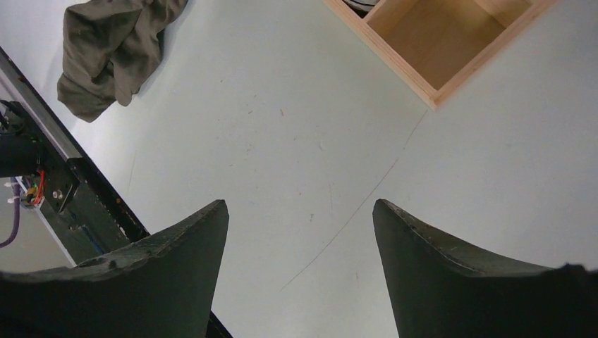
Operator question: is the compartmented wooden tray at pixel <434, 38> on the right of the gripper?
yes
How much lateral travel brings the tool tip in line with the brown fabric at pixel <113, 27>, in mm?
left 222 millimetres
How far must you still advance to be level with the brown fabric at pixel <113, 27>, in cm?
27.2 centimetres
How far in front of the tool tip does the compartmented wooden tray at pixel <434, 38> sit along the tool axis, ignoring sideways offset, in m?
0.159 metres
